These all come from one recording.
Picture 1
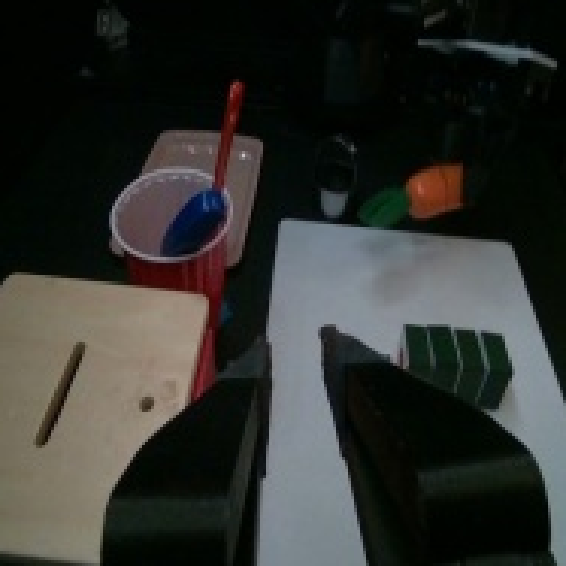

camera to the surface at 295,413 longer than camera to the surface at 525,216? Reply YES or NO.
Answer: NO.
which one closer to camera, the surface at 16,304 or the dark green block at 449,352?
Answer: The surface at 16,304.
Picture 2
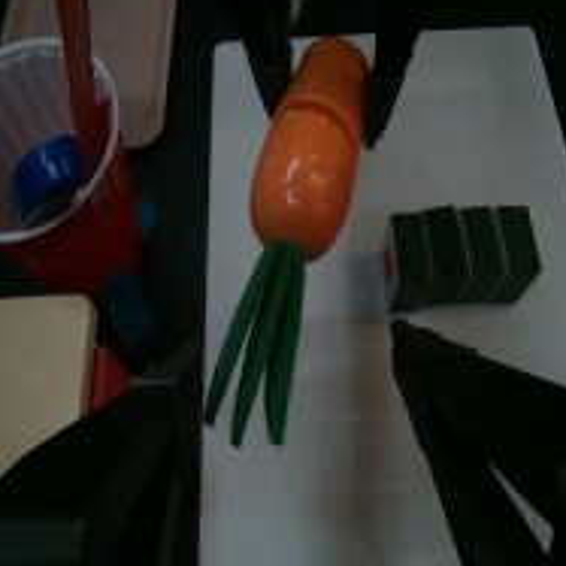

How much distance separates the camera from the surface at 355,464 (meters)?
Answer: 0.290 meters.
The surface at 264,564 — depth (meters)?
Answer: 0.275 meters.
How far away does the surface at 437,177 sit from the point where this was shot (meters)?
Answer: 0.356 meters.
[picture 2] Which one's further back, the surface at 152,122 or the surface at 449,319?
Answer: The surface at 152,122.
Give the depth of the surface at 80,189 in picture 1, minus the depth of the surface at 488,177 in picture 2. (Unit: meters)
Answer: 0.208 meters.
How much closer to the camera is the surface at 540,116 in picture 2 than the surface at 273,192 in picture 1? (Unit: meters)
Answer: 0.189 meters.
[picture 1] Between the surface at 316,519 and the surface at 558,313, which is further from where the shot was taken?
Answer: The surface at 558,313.
